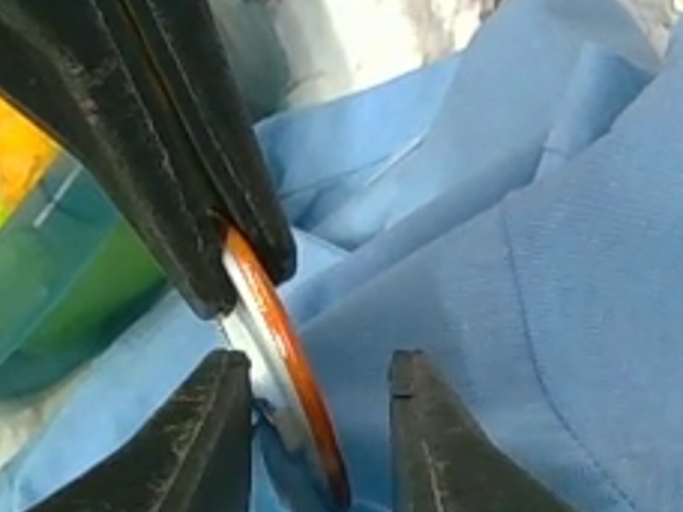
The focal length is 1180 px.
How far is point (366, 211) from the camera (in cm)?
33.4
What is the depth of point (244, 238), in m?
0.145
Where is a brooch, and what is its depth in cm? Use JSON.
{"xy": [295, 375], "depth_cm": 14.2}
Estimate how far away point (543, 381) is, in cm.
17.9
